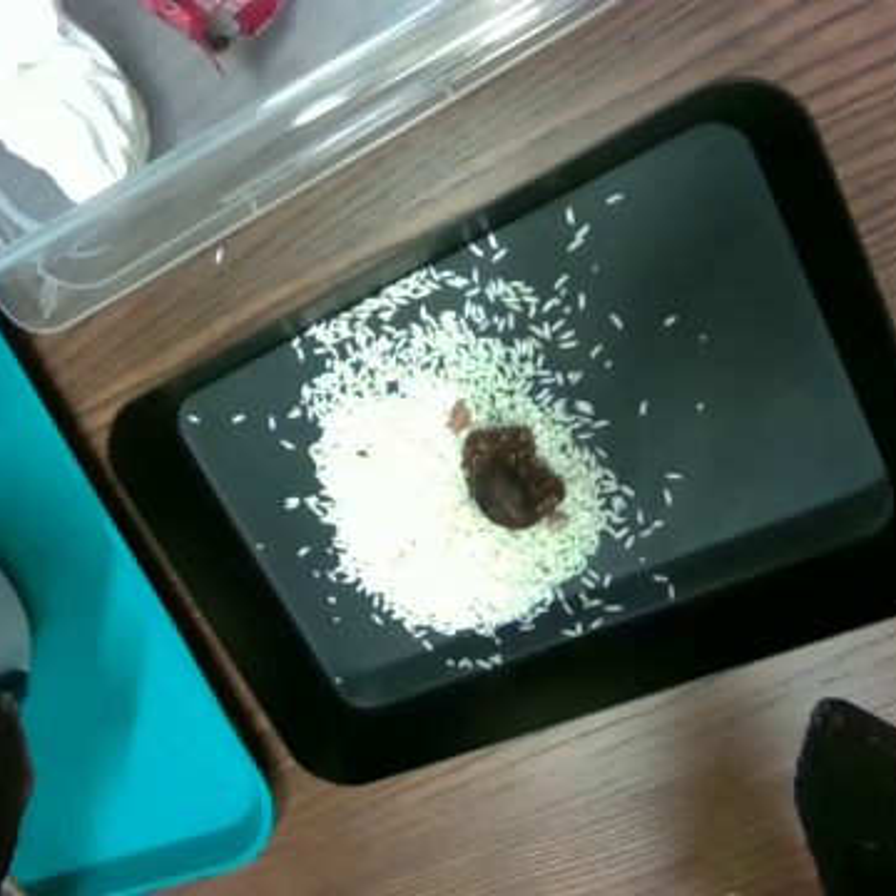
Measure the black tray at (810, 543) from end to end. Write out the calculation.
True span ~ 28.4 cm
Edges: (224, 641), (885, 311)
Apparent span = sqrt((885 - 224)**2 + (641 - 311)**2) = 739 px
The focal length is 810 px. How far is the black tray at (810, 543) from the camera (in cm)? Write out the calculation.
Distance = focal length * true span / apparent span = 810 * 28.4 / 739 = 31.1 cm
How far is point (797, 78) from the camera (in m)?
0.265
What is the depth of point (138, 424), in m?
0.329
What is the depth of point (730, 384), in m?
0.298
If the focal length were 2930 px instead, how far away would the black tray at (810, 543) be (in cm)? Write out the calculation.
Distance = focal length * true span / apparent span = 2930 * 28.4 / 739 = 112.6 cm
